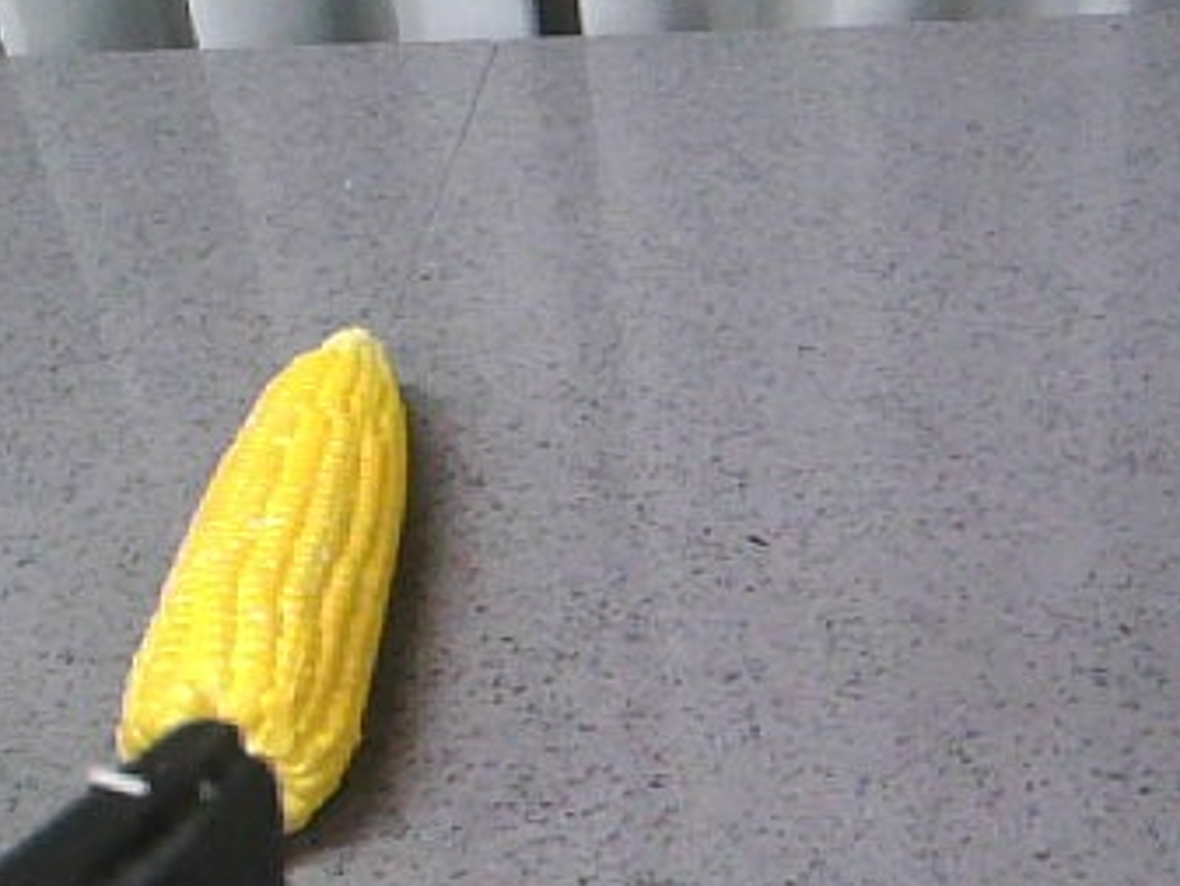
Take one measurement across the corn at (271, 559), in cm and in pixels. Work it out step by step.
Real size ~ 4.7 cm
Edges: (191, 527), (383, 604)
Size in the image = sqrt((383 - 191)**2 + (604 - 527)**2) = 207 px
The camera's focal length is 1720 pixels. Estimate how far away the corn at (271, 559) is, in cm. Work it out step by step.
Distance = focal length * real size / size in the image = 1720 * 4.7 / 207 = 39.1 cm
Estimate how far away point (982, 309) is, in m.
0.561
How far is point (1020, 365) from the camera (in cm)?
53.2
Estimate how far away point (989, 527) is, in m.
0.465
